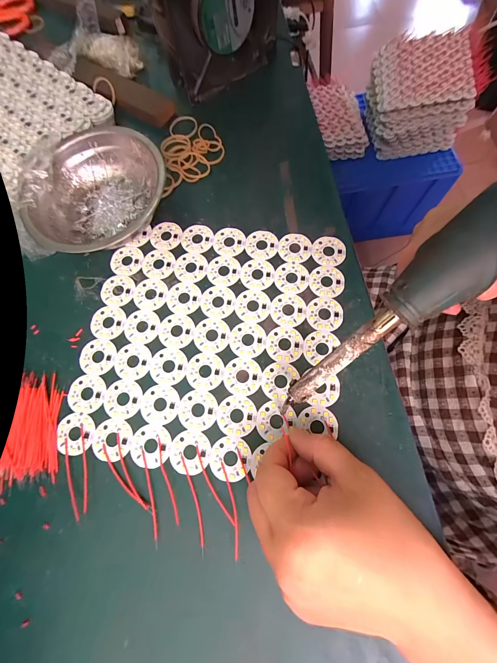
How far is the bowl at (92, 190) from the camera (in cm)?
26.3
